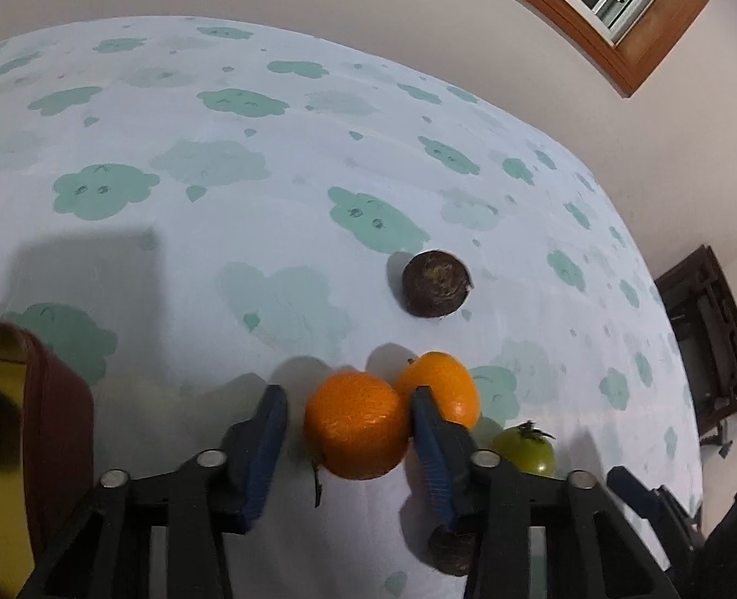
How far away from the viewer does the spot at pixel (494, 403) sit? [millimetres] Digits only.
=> 175
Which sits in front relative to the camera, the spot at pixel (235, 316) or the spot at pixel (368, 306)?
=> spot at pixel (235, 316)
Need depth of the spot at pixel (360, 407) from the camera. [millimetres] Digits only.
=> 107
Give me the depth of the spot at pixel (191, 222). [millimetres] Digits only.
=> 150
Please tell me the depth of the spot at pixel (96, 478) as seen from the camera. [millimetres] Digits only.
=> 81
